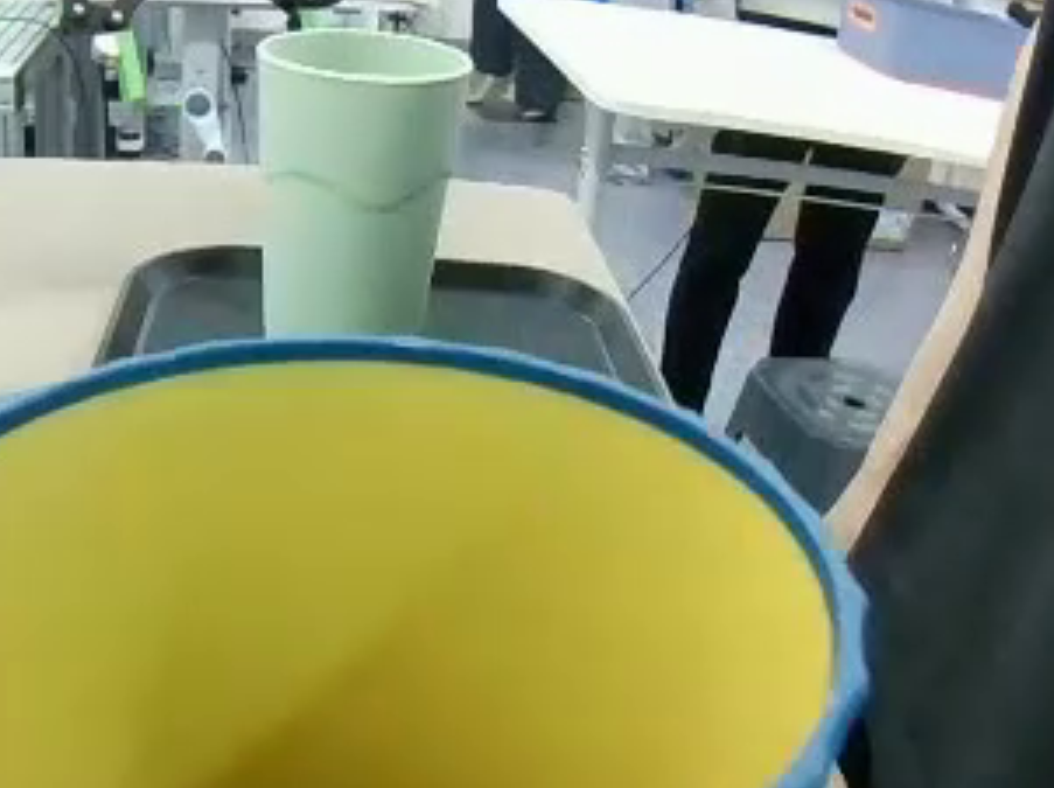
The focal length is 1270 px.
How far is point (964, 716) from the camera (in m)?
0.362
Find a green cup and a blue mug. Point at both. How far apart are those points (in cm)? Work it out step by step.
Green cup: at (355, 103), depth ≈ 46.3 cm
Blue mug: at (330, 726), depth ≈ 13.5 cm
Difference across the image ≈ 19.7 cm
Depth difference = 46.3 - 13.5 = 32.8 cm
Distance = √(difference across the image² + depth difference²) = √(19.7² + 32.8²) = 38.3 cm
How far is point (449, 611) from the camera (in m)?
0.127
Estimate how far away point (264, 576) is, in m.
0.126
